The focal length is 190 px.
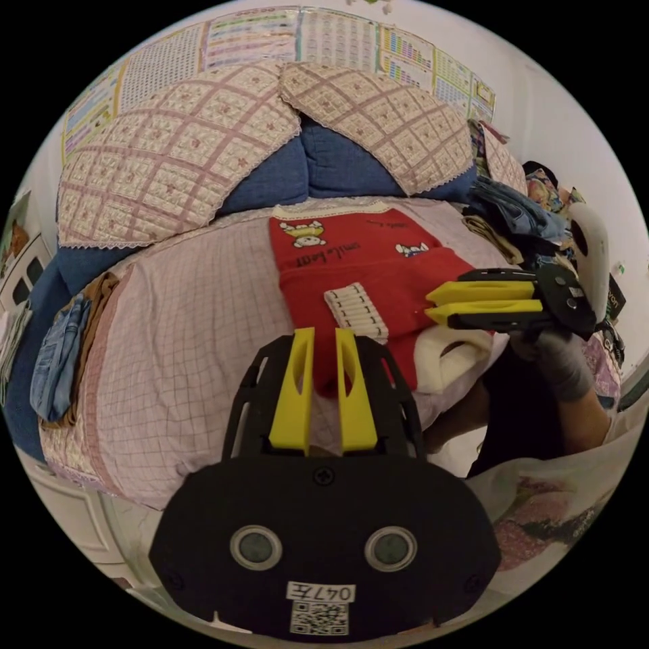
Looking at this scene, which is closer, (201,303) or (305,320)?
(305,320)

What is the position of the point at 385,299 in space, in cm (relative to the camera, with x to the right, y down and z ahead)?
(9.7, -5.0, 30.8)

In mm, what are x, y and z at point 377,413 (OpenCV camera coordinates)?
(20, 34, 71)

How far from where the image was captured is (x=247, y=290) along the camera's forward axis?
13.05 inches

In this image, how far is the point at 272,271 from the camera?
366 mm

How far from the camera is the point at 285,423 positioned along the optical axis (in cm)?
6.7

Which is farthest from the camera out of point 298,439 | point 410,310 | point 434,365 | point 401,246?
point 401,246

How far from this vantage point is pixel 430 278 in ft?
1.104

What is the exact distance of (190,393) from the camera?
0.213 meters

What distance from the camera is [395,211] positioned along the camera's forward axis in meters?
0.540

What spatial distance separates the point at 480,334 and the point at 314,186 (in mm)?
755

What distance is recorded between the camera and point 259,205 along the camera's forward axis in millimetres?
573

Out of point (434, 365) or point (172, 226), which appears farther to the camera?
point (172, 226)

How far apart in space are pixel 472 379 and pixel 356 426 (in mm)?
363

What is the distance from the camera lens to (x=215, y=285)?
339 mm

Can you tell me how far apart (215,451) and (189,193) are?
0.687 metres

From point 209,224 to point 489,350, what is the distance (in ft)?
2.749

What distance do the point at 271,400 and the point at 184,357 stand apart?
0.259 meters

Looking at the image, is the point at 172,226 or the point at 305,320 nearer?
the point at 305,320

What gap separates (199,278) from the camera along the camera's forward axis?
1.148 ft

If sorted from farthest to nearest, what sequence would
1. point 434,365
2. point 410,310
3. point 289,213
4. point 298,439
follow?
point 289,213 → point 410,310 → point 434,365 → point 298,439

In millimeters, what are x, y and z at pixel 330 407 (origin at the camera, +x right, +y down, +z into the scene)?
(5, 97, 223)

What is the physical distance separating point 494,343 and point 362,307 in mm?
310
